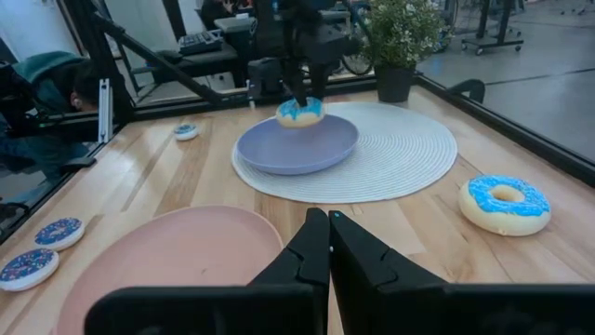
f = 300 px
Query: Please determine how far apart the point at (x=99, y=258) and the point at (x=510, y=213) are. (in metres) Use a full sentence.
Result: The straight-line distance between the point at (x=99, y=258) and the point at (x=510, y=213) is 0.41 metres.
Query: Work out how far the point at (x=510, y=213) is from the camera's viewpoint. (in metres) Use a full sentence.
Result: The point at (x=510, y=213) has a depth from the camera of 0.29 metres.
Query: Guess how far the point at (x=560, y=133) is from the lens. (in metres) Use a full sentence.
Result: From the lens, the point at (x=560, y=133) is about 1.89 metres away.
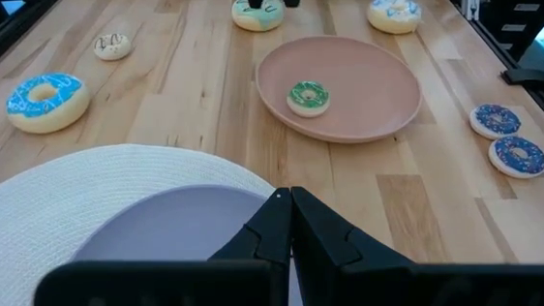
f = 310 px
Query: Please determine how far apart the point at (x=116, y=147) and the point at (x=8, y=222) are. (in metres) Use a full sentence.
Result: The straight-line distance between the point at (x=116, y=147) and the point at (x=8, y=222) is 0.11 metres.
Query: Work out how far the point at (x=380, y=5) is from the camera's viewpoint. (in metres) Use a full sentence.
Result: The point at (x=380, y=5) has a depth from the camera of 0.50 metres.
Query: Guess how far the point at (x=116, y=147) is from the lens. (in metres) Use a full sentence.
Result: From the lens, the point at (x=116, y=147) is about 0.33 metres away.
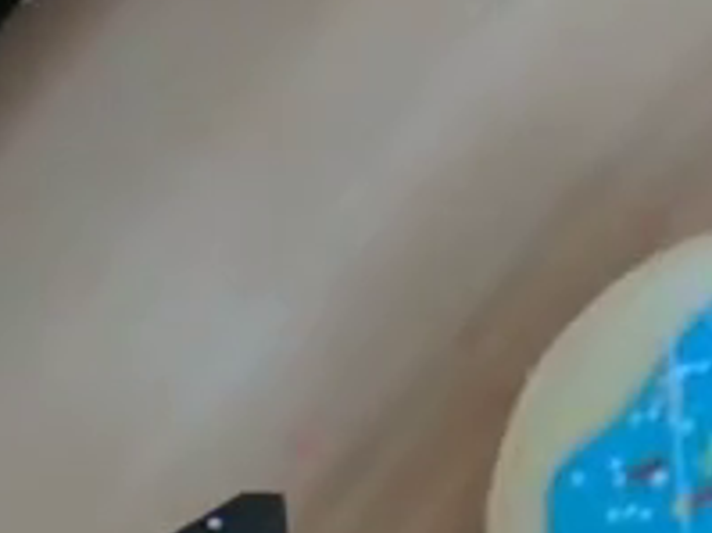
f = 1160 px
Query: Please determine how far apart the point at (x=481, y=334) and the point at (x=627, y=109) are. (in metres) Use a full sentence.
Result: The straight-line distance between the point at (x=481, y=334) and the point at (x=627, y=109) is 0.04 metres.
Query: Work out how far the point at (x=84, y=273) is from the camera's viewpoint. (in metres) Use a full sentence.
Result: The point at (x=84, y=273) has a depth from the camera of 0.16 metres.
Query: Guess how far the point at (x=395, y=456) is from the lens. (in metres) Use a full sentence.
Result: From the lens, the point at (x=395, y=456) is about 0.15 metres away.
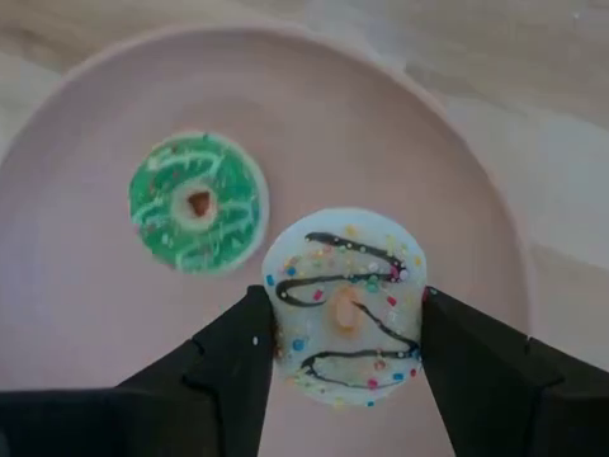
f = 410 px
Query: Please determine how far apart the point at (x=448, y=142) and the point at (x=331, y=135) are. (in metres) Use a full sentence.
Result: The straight-line distance between the point at (x=448, y=142) and the point at (x=331, y=135) is 0.04 metres.
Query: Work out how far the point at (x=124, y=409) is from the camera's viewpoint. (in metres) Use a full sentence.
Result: The point at (x=124, y=409) has a depth from the camera of 0.04 metres.
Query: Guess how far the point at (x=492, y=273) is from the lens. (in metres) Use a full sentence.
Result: From the lens, the point at (x=492, y=273) is about 0.13 metres away.
